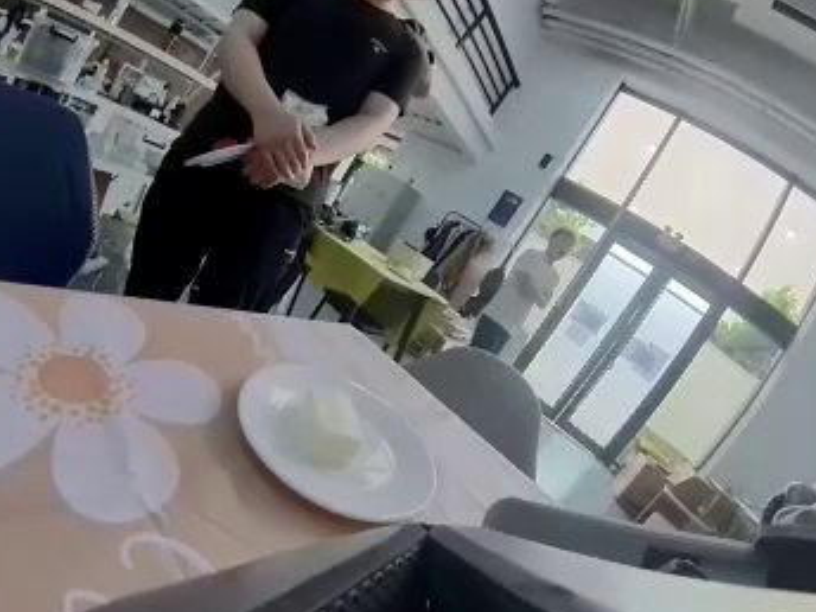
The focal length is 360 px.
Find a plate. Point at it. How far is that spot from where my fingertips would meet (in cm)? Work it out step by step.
Where the fingertips would meet: at (450, 518), depth: about 11.0 cm
Plate: at (387, 485), depth: about 23.0 cm
Ahead = object depth - fingertip depth = 23.0 - 11.0 = 12.0 cm
Right of the fingertips: about -3.3 cm
Down from the fingertips: about 3.4 cm
Straight-line distance = sqrt(ahead^2 + right^2 + down^2) = sqrt(12.0^2 + (-3.3)^2 + 3.4^2) = 12.9 cm
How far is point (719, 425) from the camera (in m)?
3.34
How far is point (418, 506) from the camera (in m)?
0.23
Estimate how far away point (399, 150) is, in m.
4.65
